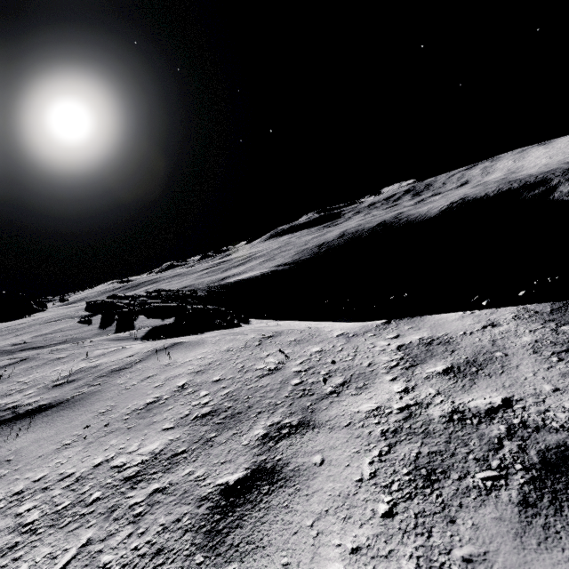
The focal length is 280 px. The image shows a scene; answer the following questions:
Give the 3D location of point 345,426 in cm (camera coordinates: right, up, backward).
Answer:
(31, -71, -143)

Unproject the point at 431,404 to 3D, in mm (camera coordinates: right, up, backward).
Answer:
(734, -601, -1420)

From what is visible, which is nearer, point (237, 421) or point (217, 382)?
point (237, 421)

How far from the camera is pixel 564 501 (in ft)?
2.69

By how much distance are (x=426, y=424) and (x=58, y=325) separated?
1741cm

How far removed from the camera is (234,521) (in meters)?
1.04

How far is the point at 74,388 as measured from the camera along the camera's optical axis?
10.2 feet

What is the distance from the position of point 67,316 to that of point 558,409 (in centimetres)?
2529

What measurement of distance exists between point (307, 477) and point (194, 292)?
151ft

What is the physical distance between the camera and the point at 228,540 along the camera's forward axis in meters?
0.97

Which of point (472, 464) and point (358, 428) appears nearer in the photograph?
point (472, 464)

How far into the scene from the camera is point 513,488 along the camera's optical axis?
0.90 meters

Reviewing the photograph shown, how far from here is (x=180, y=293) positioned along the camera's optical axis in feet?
124

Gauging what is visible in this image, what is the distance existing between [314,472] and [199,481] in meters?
0.54

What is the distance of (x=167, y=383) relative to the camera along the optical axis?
2611 millimetres

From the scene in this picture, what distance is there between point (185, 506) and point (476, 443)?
3.93 feet

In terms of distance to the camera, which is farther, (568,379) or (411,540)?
(568,379)

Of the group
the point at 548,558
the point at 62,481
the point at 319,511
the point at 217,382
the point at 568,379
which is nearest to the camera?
the point at 548,558

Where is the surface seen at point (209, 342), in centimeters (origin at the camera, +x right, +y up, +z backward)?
(-95, -74, -360)

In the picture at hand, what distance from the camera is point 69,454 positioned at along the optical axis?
6.03 feet

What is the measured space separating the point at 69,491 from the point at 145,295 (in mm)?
29744

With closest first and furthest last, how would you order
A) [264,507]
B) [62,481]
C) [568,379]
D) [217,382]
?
1. [264,507]
2. [568,379]
3. [62,481]
4. [217,382]

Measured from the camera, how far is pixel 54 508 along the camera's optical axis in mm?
1362
